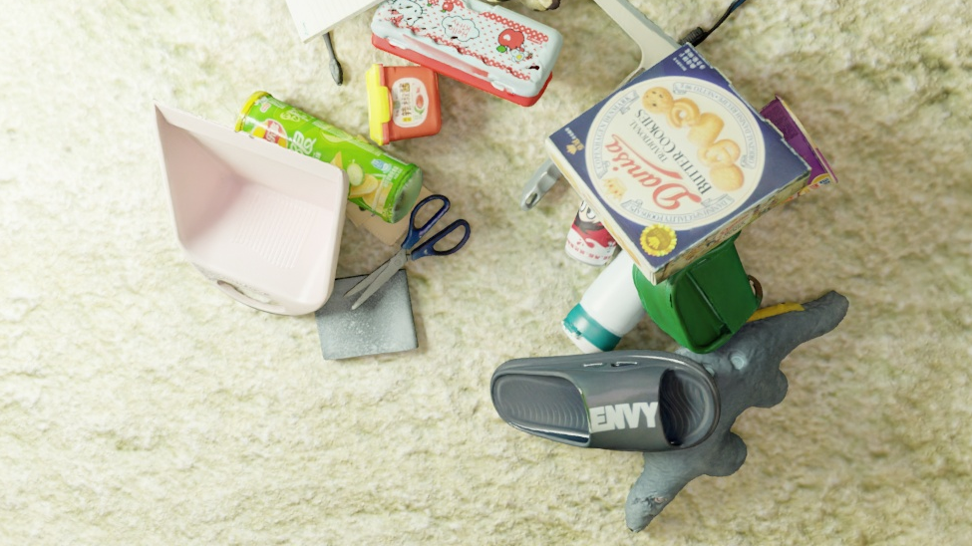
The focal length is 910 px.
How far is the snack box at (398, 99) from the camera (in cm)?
103.2
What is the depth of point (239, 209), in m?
0.938
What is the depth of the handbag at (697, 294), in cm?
95.2
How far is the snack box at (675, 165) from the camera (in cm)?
91.1
